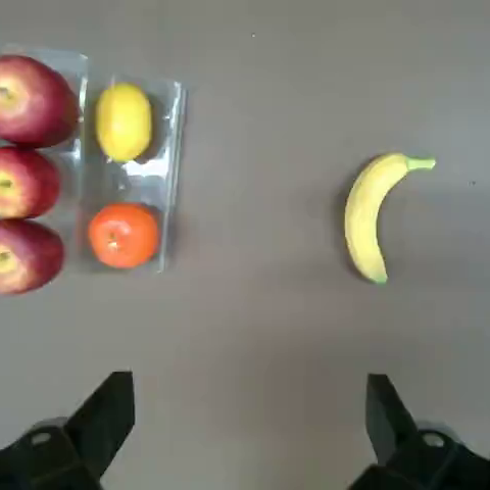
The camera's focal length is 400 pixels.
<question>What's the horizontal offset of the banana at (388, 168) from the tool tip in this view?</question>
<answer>14.2 cm to the right</answer>
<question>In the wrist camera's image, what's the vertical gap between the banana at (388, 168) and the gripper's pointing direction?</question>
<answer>10.8 cm up</answer>
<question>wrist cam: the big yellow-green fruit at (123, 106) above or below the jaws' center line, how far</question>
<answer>17.0 cm up</answer>
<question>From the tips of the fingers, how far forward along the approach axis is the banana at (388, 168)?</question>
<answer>roughly 34.1 cm</answer>
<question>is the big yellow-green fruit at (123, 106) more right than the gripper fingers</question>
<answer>no</answer>
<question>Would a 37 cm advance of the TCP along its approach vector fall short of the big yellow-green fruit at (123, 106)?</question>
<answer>no</answer>
